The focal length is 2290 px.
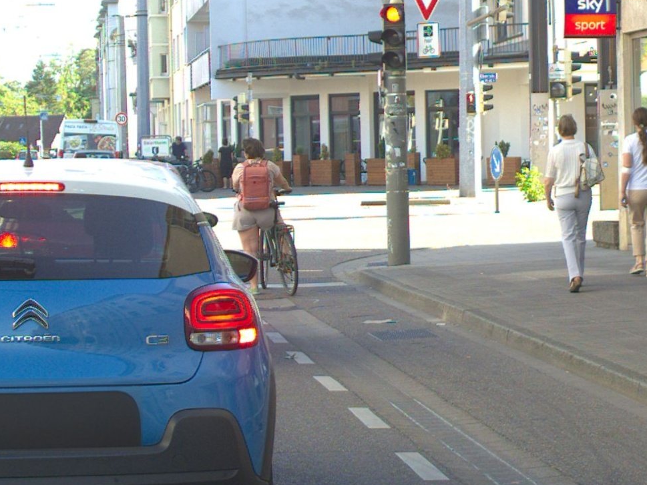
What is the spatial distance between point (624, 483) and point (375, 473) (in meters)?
1.24

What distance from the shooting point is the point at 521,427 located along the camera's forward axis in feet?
41.3

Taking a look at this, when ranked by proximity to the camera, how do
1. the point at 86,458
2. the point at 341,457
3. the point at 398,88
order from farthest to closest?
the point at 398,88 > the point at 341,457 > the point at 86,458

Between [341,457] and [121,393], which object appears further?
[341,457]

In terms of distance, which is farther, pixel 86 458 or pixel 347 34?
pixel 347 34

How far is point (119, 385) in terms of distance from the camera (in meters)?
7.47

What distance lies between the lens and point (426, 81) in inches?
2909

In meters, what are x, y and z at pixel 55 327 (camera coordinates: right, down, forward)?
(-0.87, 0.28, 7.45)

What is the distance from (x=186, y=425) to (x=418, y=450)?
14.3 ft

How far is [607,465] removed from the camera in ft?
36.2

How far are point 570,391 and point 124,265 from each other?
7.10 metres

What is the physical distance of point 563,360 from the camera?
1603cm

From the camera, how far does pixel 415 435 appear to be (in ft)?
40.5

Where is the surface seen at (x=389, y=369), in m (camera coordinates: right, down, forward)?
(0.47, 0.90, 16.25)

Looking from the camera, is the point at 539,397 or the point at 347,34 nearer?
the point at 539,397

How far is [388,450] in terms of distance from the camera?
11.8m

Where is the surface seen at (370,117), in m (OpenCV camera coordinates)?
(1.55, -4.14, 75.96)

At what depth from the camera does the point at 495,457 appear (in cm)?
1160

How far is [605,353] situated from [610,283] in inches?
256

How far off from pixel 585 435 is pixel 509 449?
1.65 feet

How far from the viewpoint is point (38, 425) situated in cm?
746

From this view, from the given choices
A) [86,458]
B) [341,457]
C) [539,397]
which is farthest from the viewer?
[539,397]

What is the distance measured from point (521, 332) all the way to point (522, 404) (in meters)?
4.11
